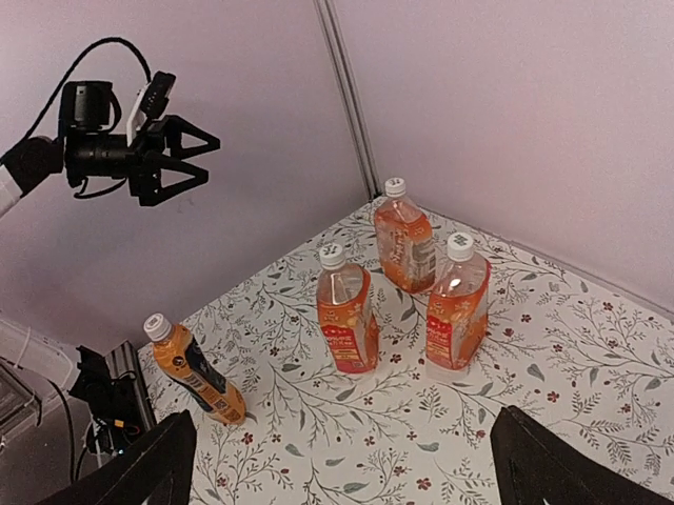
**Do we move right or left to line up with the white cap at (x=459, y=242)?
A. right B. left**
A

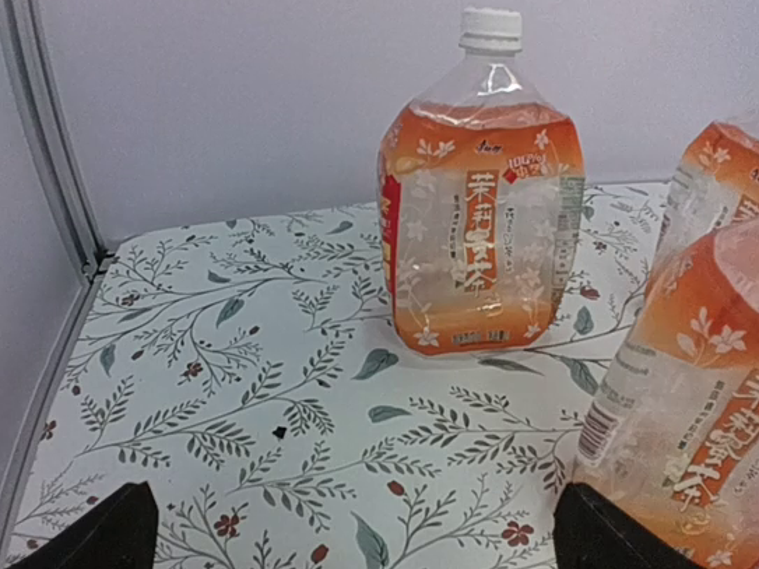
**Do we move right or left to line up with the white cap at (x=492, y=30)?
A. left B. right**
B

